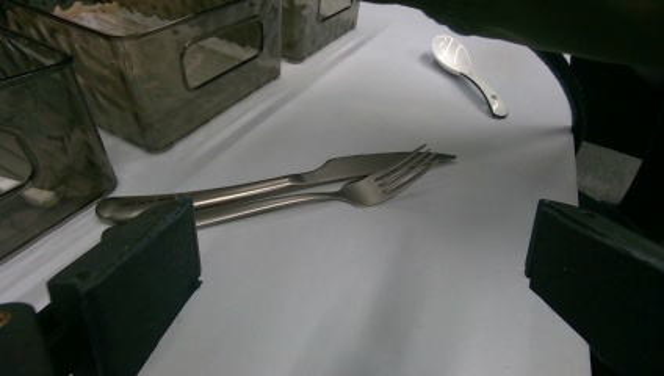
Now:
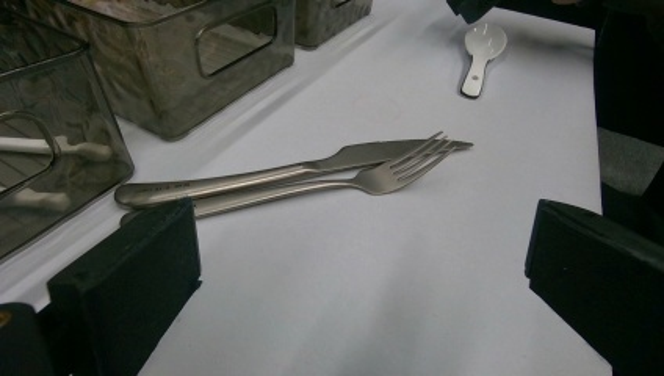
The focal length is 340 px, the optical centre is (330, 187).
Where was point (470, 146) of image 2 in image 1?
[453, 158]
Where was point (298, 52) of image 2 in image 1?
[284, 65]
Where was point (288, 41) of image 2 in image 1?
[275, 54]
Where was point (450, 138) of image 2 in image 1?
[433, 151]
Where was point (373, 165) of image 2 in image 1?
[358, 177]
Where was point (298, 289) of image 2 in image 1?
[283, 303]
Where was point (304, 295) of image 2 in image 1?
[289, 309]
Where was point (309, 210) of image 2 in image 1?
[294, 223]
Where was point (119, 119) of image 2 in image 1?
[102, 132]
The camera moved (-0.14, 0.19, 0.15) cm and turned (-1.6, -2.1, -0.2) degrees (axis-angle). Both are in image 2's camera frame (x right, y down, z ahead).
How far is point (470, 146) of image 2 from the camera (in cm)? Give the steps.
In image 1: (453, 158)
Lens distortion: small
With the camera's turn undone = (453, 158) rotated by (1.6, 2.1, 0.2) degrees = (468, 148)
Disparity in x = 468 - 470 = -2 px, too small to triangulate
Depth by eye: about 24.6 cm
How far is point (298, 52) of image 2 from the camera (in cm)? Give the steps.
In image 1: (284, 65)
Lens distortion: small
With the camera's turn undone = (284, 65) rotated by (1.6, 2.1, 0.2) degrees = (297, 55)
Disparity in y = 55 - 52 = 3 px, too small to triangulate
Depth by eye: about 33.0 cm
